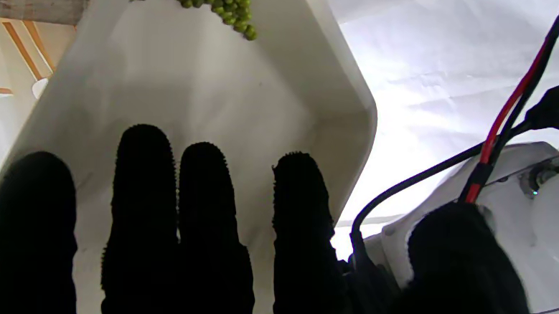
> I need the depth offset of the spot at pixel (x=395, y=36) relative to the spot at pixel (x=546, y=150), please.
Roughly 4.9 feet
> What's farther from the viewpoint: the spot at pixel (x=533, y=46) or the spot at pixel (x=522, y=224)?
The spot at pixel (x=533, y=46)
> The spot at pixel (x=486, y=107) — depth?
Roughly 5.4 feet
